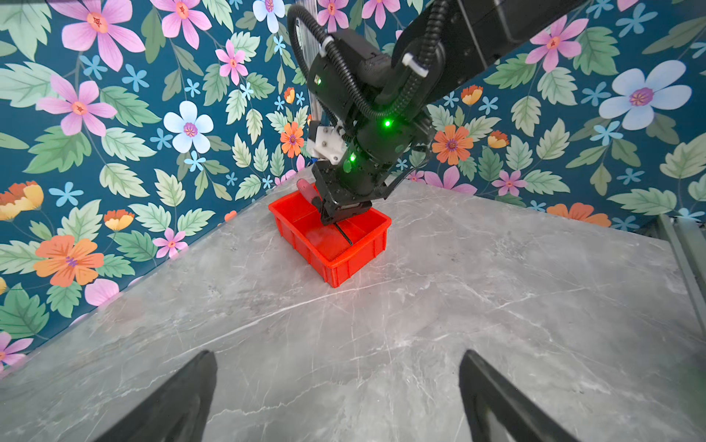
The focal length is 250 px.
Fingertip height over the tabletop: 20.9 cm
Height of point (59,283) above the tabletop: 5.0 cm
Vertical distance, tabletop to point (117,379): 0.0 cm
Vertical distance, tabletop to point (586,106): 15.5 cm
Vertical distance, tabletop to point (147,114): 21.7 cm
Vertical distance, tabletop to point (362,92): 24.9 cm
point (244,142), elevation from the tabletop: 11.6 cm
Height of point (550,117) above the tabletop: 13.4 cm
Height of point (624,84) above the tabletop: 18.7 cm
